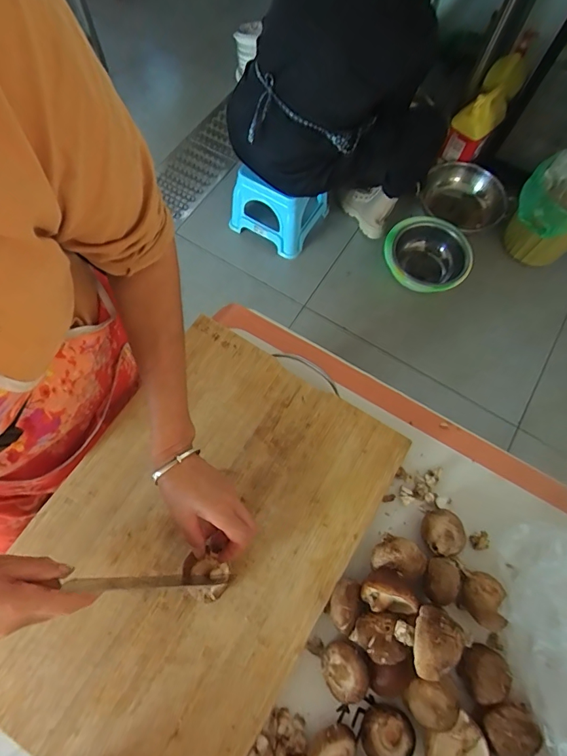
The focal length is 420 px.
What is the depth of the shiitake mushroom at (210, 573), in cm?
45.9
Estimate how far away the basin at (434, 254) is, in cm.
145.3
